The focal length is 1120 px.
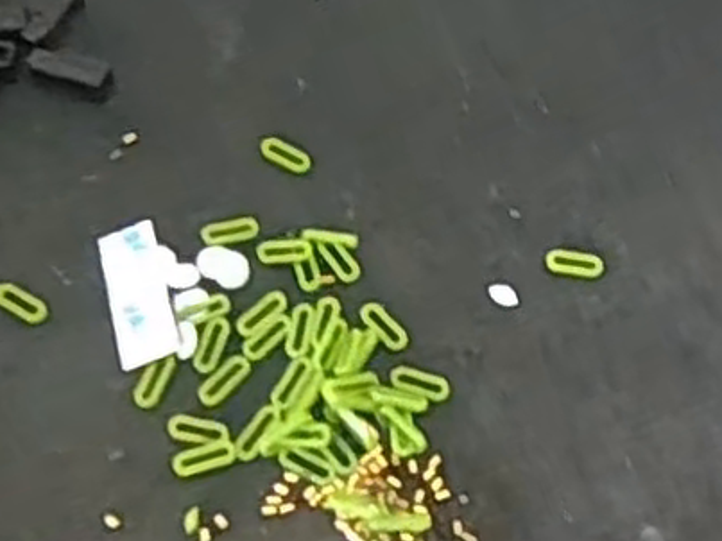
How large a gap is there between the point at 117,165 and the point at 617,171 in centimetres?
18.2

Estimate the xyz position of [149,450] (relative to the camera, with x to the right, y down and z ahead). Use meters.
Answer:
(-0.066, 0.056, 0.362)

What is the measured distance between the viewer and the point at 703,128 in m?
0.410

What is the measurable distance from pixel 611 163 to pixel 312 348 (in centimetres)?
12.9

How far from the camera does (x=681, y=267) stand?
38.6 centimetres

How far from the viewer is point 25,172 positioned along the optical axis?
0.407 metres

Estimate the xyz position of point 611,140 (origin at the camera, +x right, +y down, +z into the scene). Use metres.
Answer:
(0.093, -0.048, 0.409)

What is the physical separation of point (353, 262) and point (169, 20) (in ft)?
0.427

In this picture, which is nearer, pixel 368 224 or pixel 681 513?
pixel 681 513

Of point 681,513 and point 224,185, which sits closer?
point 681,513

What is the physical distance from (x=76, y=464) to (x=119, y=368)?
0.033 meters

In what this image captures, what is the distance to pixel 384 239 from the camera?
394 mm

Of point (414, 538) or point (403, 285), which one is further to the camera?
point (403, 285)

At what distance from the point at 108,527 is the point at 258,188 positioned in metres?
0.126

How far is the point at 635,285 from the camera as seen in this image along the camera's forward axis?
1.262 ft

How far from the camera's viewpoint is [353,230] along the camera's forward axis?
0.396m

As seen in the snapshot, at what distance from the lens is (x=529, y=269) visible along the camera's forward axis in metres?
0.389

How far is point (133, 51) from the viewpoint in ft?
1.414

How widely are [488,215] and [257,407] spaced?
10.5cm

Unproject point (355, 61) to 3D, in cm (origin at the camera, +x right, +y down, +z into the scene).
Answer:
(-0.2, -8.0, 42.5)

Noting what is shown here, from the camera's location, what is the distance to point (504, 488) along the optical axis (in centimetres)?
35.4
